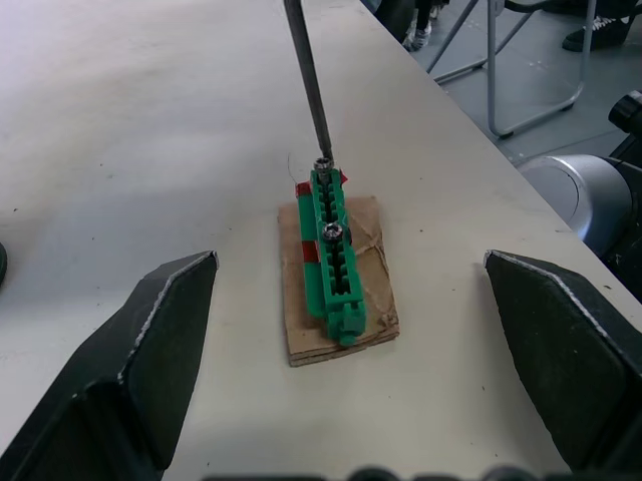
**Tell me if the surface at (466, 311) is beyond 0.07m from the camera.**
yes

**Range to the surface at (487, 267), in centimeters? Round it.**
10cm from the camera.

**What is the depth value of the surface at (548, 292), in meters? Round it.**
Maybe 0.07m.

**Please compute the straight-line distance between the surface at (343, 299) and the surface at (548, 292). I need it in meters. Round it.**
Roughly 0.04m.

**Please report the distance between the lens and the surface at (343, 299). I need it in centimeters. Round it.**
Roughly 9cm from the viewpoint.

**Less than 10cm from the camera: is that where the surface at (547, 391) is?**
yes

